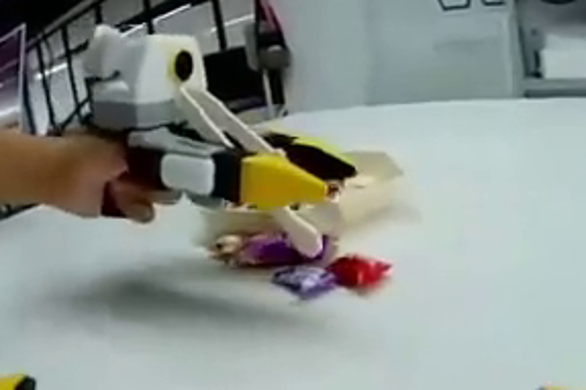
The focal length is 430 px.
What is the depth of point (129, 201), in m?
0.32
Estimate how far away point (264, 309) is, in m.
0.27
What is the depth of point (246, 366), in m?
0.21
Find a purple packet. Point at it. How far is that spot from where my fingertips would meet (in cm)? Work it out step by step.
Where the fingertips would meet: pixel (312, 367), depth: about 12.8 cm
Purple packet: pixel (305, 280), depth: about 27.6 cm
Ahead = object depth - fingertip depth = 27.6 - 12.8 = 14.8 cm
Right of the fingertips: about 0.7 cm
Down from the fingertips: about 0.2 cm
Straight-line distance = sqrt(ahead^2 + right^2 + down^2) = sqrt(14.8^2 + 0.7^2 + 0.2^2) = 14.8 cm
